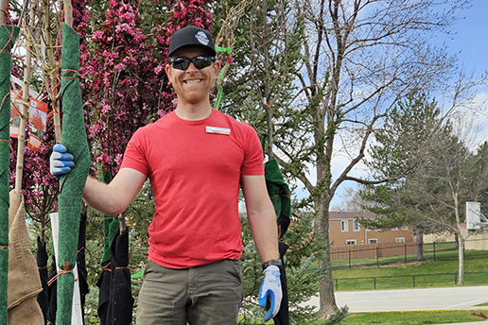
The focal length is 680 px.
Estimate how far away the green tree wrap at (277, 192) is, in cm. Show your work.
Endpoints: (268, 160), (289, 218)
True size ~ 30.7 cm
Size in the image = sqrt((289 - 268)**2 + (218 - 160)**2) = 62 px
Depth = focal length * true size / size in the image = 680 * 30.7 / 62 = 336.7 cm
